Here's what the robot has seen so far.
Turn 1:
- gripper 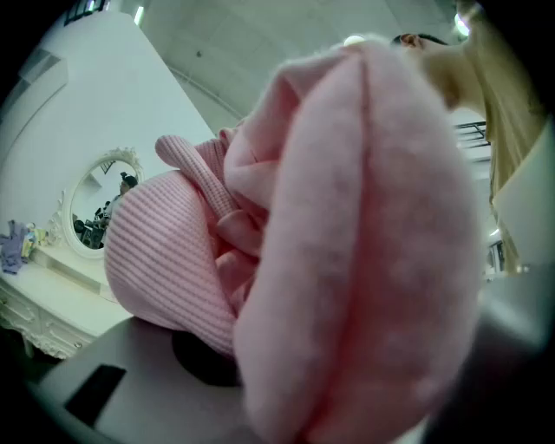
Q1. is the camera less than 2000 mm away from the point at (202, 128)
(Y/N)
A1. Y

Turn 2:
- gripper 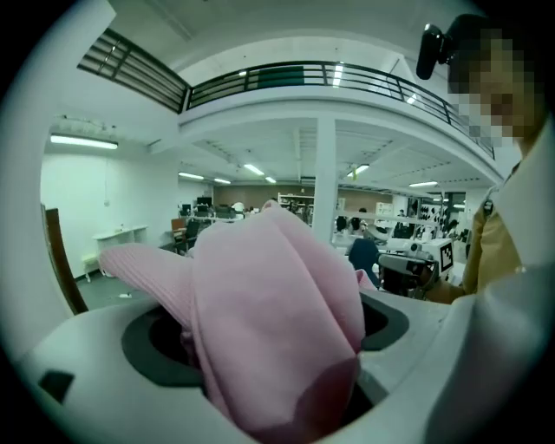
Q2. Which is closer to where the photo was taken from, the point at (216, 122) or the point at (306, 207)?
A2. the point at (216, 122)

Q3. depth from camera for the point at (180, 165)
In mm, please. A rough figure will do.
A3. 3910 mm

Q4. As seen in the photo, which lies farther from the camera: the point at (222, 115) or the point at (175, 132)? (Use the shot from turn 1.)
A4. the point at (222, 115)

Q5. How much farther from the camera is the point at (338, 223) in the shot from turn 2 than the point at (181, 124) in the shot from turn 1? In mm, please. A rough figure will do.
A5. 1099 mm

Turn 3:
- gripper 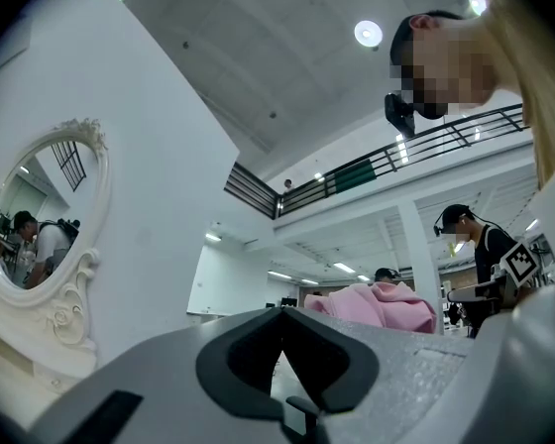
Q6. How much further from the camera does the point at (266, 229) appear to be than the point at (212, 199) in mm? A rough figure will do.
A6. 2461 mm

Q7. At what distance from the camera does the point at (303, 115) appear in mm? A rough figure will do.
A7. 4152 mm

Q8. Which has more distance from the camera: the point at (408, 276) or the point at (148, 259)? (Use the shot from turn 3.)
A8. the point at (408, 276)

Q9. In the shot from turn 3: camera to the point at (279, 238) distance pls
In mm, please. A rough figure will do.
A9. 3129 mm

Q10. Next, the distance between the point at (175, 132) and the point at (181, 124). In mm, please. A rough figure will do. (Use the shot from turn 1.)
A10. 116 mm

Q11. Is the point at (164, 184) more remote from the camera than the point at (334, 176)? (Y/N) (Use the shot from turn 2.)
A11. Y

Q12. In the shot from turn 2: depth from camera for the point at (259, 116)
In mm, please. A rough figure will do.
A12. 1559 mm

